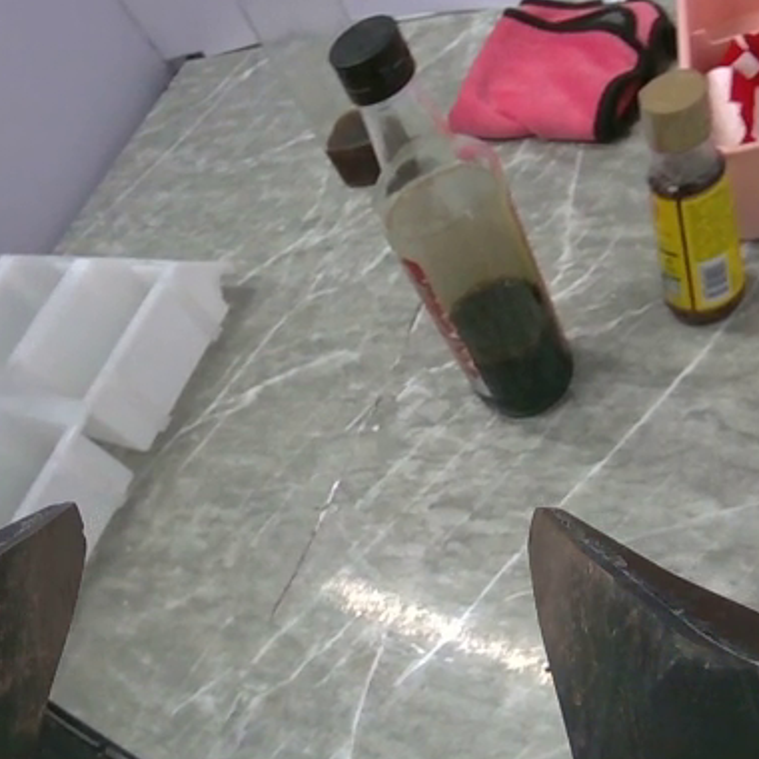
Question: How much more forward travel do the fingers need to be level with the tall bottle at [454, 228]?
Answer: 22.6 centimetres.

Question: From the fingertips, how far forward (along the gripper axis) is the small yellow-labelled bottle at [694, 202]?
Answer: 25.8 centimetres.

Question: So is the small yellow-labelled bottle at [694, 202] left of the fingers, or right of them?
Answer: Right.

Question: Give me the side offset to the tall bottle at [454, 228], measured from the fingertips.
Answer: Right: 6.2 centimetres.

